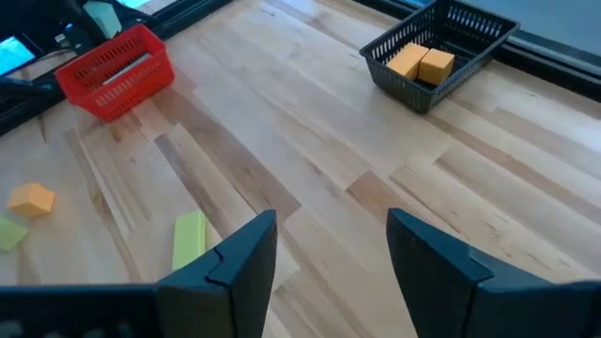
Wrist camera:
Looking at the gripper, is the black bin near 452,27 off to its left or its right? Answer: That's right.
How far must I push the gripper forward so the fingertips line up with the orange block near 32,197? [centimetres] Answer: About 23.7 cm, forward only.
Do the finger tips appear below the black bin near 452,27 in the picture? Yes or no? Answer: Yes.
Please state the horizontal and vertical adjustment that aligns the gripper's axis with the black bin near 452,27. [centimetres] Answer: Go 19.0 cm right and 9.4 cm up.
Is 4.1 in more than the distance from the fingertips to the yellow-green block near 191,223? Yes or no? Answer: no
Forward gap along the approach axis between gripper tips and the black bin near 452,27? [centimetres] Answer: Around 36.8 cm forward.
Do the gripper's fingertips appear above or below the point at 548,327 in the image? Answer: The gripper's fingertips appear above the point at 548,327 in the image.
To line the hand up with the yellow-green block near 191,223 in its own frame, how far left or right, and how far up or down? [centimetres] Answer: It's 13.6 cm left and 11.2 cm down.
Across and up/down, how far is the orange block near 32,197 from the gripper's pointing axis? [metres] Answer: Go 0.349 m left and 0.105 m down.
